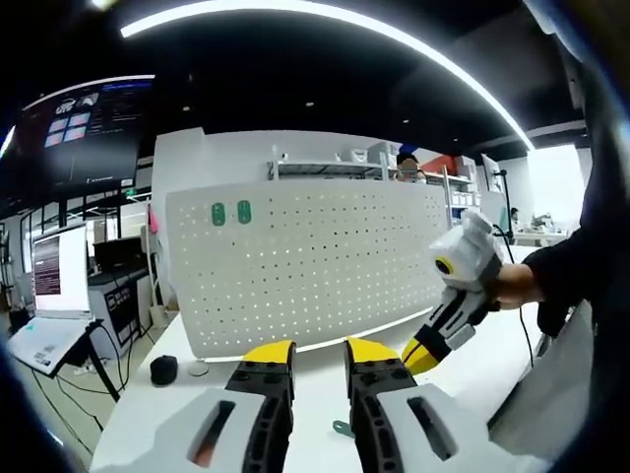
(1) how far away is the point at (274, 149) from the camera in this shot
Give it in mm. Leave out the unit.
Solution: 2202
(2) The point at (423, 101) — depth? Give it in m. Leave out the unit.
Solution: 2.238
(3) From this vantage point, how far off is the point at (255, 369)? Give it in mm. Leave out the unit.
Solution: 72
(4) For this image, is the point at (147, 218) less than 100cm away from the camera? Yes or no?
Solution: No
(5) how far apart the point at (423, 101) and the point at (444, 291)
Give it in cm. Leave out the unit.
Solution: 322.2
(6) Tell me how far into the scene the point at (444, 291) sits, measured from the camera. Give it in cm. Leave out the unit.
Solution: 23.2
